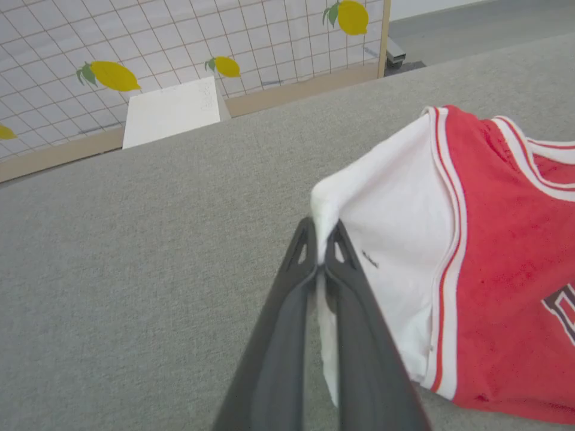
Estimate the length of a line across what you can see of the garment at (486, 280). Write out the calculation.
True span ≈ 18.3 cm
Opposite edges: (478, 408), (498, 116)
Span in the image = sqrt((498 - 478)^2 + (408 - 116)^2) = 293 px
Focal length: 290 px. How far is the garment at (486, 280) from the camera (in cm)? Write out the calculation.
Distance = focal length * true span / span in the image = 290 * 18.3 / 293 = 18.1 cm
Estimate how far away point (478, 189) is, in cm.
18.5
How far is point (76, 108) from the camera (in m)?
0.70
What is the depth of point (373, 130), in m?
0.27
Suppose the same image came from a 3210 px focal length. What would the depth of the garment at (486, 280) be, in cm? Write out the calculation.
Distance = focal length * true span / span in the image = 3210 * 18.3 / 293 = 200.5 cm
